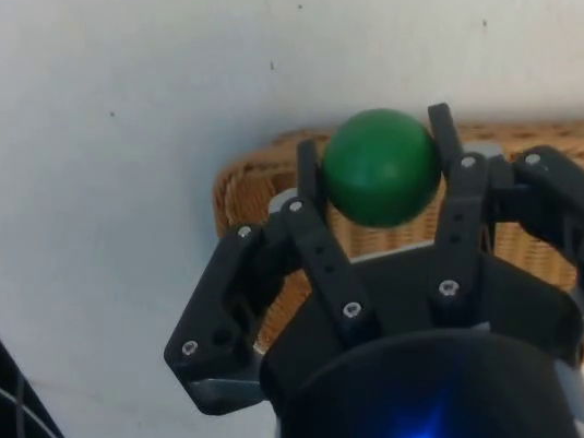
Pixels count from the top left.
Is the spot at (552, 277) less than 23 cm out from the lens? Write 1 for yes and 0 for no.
0
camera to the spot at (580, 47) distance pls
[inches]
Looks like 15.2 in.
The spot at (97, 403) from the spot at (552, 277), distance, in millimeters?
Around 438 mm.
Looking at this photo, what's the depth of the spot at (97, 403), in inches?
It's 25.7 in away.
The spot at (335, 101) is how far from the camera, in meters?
0.421 m, roughly.
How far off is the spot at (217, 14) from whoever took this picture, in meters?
Its depth is about 0.393 m.
